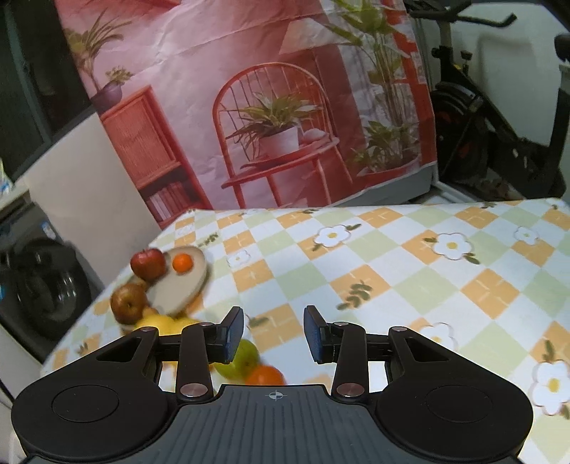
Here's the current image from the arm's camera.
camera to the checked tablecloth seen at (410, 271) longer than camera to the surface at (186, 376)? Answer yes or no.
yes
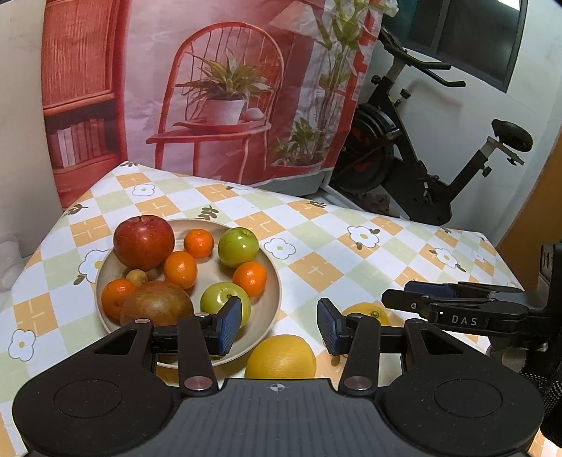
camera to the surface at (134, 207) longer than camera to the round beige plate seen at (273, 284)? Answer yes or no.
yes
